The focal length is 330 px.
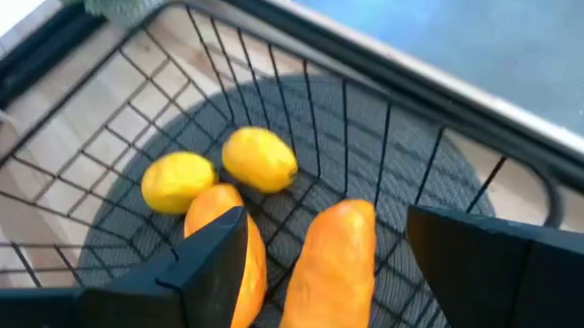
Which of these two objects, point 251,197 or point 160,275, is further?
point 251,197

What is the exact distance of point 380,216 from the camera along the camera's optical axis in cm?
26.6

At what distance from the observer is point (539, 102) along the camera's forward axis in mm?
275

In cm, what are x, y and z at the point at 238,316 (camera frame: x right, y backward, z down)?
(-3.6, -22.0, 10.2)

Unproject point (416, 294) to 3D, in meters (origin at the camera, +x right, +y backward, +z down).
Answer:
(0.091, -0.236, 0.095)

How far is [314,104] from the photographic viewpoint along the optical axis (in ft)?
1.08

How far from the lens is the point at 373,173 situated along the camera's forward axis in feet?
0.93

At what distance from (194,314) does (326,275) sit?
0.15 meters

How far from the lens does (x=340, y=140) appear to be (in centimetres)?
30.5

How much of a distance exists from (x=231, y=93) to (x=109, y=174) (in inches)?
6.35

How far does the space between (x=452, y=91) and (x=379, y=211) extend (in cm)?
12.2

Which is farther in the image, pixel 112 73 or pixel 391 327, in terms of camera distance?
pixel 112 73

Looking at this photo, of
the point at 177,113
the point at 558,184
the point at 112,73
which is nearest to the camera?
the point at 558,184

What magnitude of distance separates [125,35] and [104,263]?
1.050ft

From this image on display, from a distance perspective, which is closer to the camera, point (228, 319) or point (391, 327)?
point (228, 319)

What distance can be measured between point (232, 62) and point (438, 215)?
350mm

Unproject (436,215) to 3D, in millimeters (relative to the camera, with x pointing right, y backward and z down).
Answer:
(38, -85, 14)

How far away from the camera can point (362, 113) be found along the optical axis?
0.31 metres

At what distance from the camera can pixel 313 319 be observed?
200 millimetres

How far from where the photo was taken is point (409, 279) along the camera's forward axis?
0.24m

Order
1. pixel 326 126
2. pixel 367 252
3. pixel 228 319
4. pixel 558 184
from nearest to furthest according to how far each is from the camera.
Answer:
pixel 228 319 < pixel 367 252 < pixel 558 184 < pixel 326 126

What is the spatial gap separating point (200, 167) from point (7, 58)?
41.6cm

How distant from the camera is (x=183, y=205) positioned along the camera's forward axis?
11.29 inches
